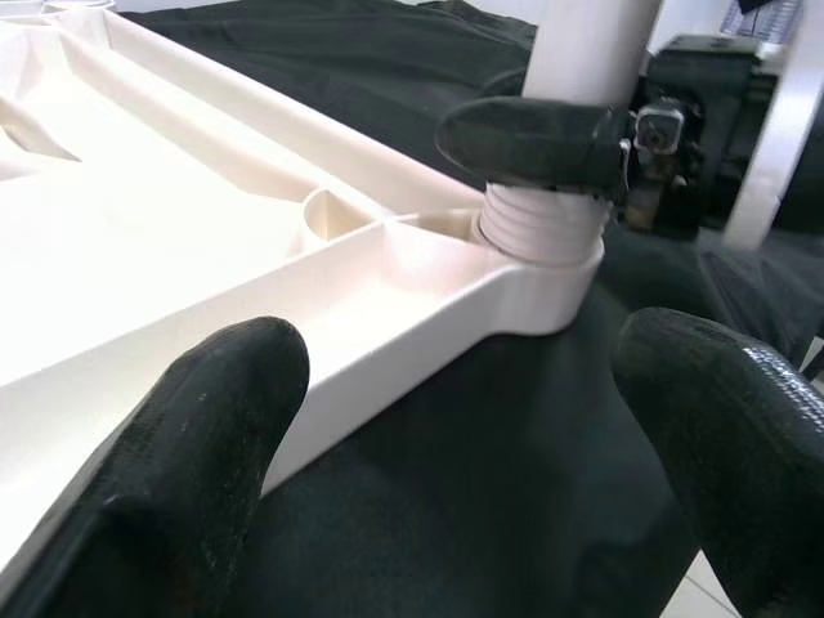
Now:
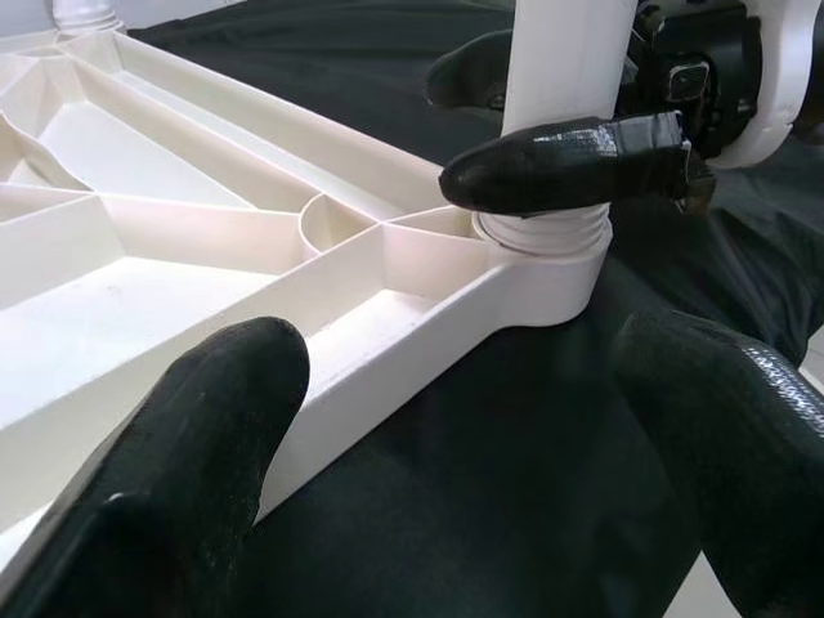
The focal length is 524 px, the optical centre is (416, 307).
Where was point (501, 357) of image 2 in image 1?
[489, 364]
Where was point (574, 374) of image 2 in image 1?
[561, 385]
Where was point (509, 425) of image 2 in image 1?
[495, 432]
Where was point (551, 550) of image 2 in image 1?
[535, 559]
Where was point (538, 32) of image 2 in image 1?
[556, 42]
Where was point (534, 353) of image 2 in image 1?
[522, 362]
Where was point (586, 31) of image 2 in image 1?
[603, 45]
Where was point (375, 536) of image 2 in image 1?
[356, 536]
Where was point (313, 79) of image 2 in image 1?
[309, 76]
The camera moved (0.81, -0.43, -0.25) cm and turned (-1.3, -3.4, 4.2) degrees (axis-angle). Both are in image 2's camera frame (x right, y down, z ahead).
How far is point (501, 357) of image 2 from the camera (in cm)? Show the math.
Match in image 1: (489, 364)
Lens distortion: small
With the camera's turn undone = (489, 364) rotated by (1.3, 3.4, -4.2) degrees = (524, 346)
Shift in x = 524 − 501 = 23 px
Pixels from centre = 524 − 416 = 108 px
Depth = (focal length × move right − pixels from centre × move ahead) ÷ shift = (524 × 0.81 − 108 × (-0.25)) ÷ 23 = (424.44 − (-27)) ÷ 23 = 451.44 ÷ 23 = 19.6 cm
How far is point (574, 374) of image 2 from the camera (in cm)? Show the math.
Match in image 1: (561, 385)
Lens distortion: small
With the camera's turn undone = (561, 385) rotated by (1.3, 3.4, -4.2) degrees = (600, 362)
Shift in x = 600 − 574 = 26 px
Pixels from centre = 600 − 416 = 184 px
Depth = (focal length × move right − pixels from centre × move ahead) ÷ shift = (524 × 0.81 − 184 × (-0.25)) ÷ 26 = (424.44 − (-46)) ÷ 26 = 470.44 ÷ 26 = 18.1 cm
